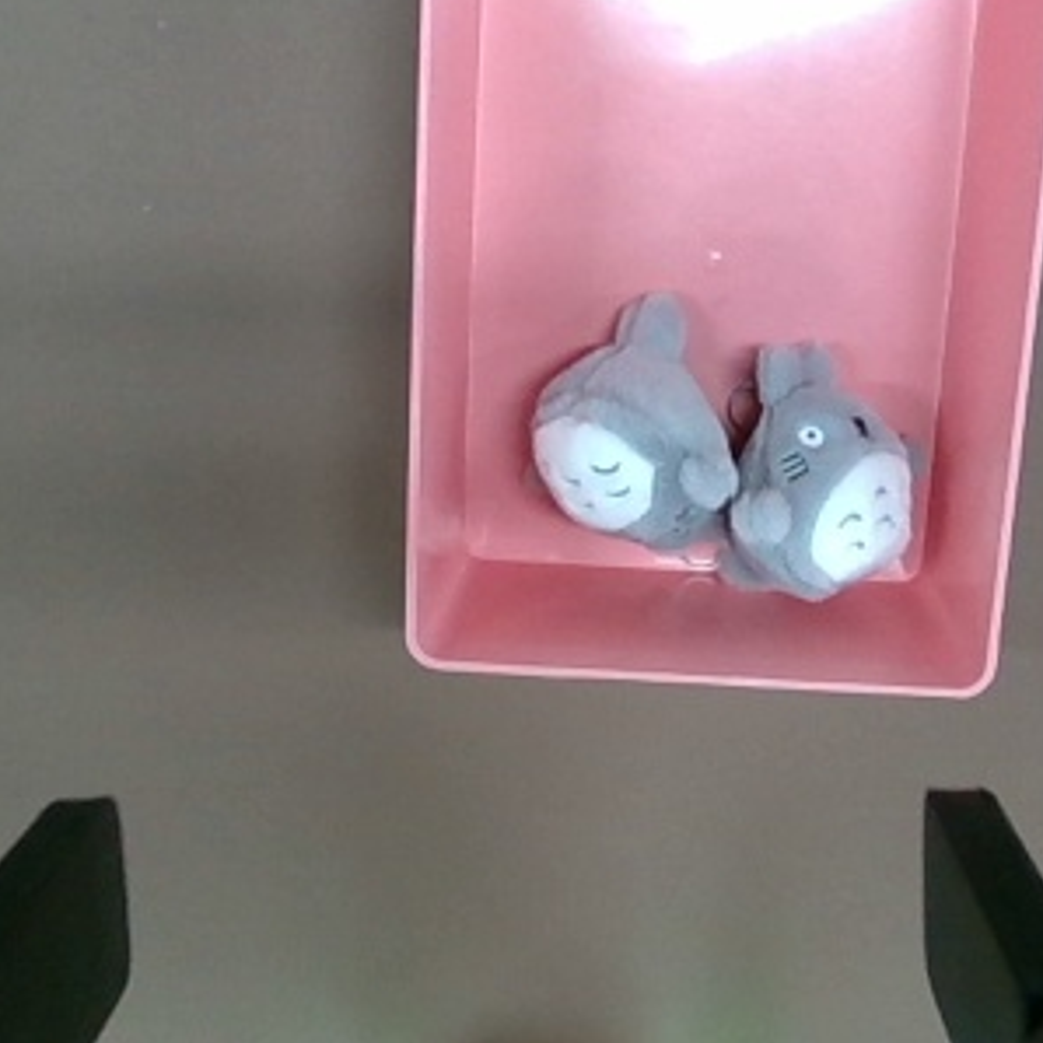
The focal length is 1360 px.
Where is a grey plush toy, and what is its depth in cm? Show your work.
Pixel: (631, 449)
Edge pixels: (596, 350), (665, 548)
Size in the image = sqrt((665 - 596)**2 + (548 - 350)**2) = 210 px
Actual size ~ 9.0 cm
Distance = focal length * actual size / size in the image = 1360 * 9.0 / 210 = 58.3 cm
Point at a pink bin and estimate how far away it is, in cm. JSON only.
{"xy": [757, 92], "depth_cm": 60.4}
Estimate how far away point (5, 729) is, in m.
0.671
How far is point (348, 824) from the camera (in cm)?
67.7
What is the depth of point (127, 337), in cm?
63.2
